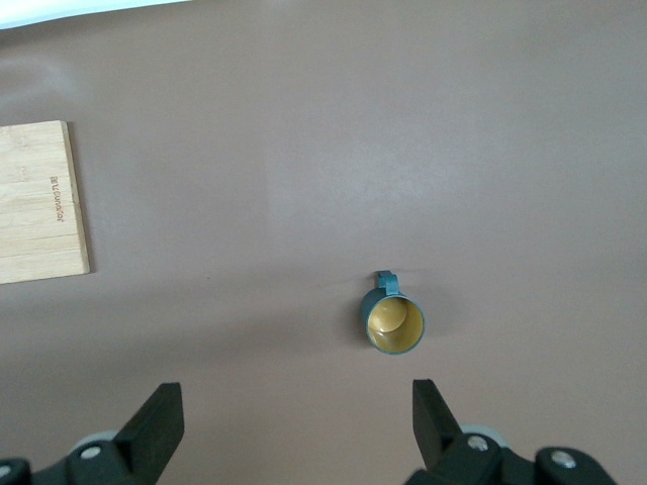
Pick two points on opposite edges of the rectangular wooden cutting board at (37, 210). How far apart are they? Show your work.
True size ≈ 23.6 cm
Opposite edges: (27, 125), (45, 278)
Size in the image = √((45 − 27)² + (278 − 125)²) = 154 px
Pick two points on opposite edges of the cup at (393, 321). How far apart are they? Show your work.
True size ≈ 10.4 cm
Opposite edges: (370, 291), (413, 347)
Size in the image = √((413 − 370)² + (347 − 291)²) = 71 px
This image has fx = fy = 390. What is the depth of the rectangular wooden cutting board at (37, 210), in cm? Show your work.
Depth = focal length × true size ÷ size in the image = 390 × 23.6 ÷ 154 = 59.8 cm
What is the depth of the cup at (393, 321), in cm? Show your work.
Depth = focal length × true size ÷ size in the image = 390 × 10.4 ÷ 71 = 57.1 cm
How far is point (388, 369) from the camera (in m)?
0.63
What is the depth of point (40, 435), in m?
0.64
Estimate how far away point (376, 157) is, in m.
0.61
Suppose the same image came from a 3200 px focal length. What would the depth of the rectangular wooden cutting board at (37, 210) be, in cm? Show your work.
Depth = focal length × true size ÷ size in the image = 3200 × 23.6 ÷ 154 = 490.4 cm
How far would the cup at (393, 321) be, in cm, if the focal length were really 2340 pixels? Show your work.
Depth = focal length × true size ÷ size in the image = 2340 × 10.4 ÷ 71 = 342.8 cm
